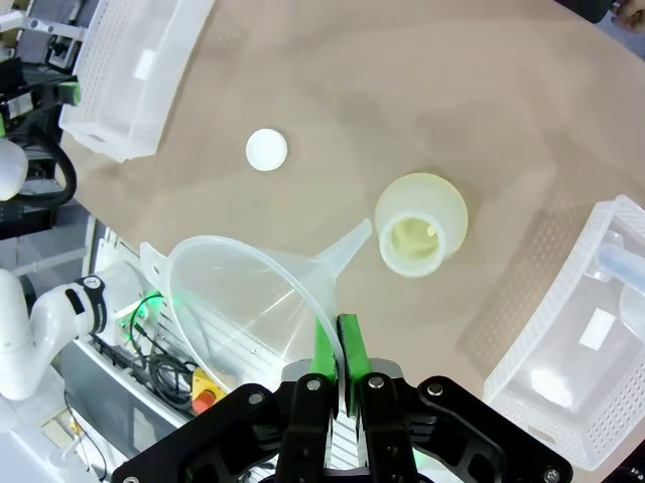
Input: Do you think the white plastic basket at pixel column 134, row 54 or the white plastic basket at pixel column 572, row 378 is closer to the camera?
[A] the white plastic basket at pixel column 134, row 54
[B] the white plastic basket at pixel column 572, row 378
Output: [B]
